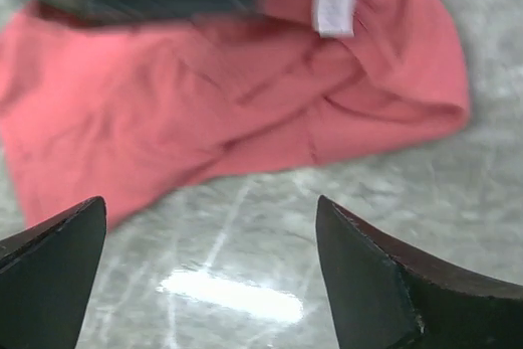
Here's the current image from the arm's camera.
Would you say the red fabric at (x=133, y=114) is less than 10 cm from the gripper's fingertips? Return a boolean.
False
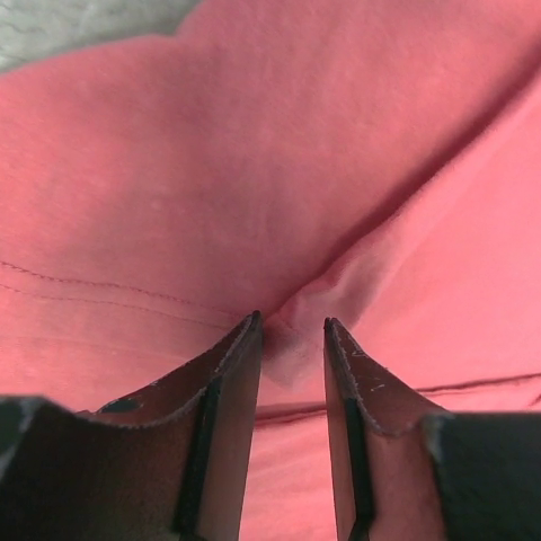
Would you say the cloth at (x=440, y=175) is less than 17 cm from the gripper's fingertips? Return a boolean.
True
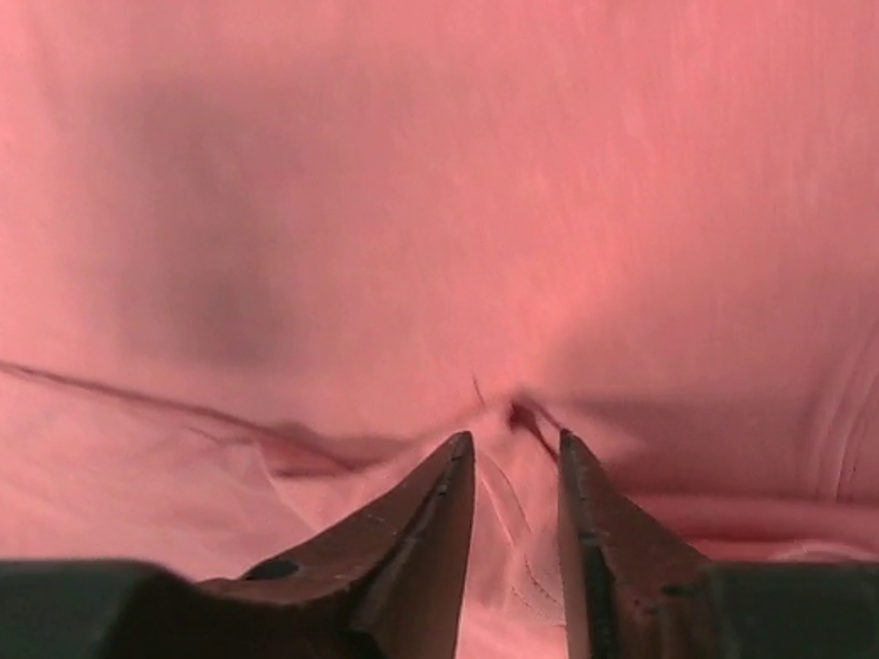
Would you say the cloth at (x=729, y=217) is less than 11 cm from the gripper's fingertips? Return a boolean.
True
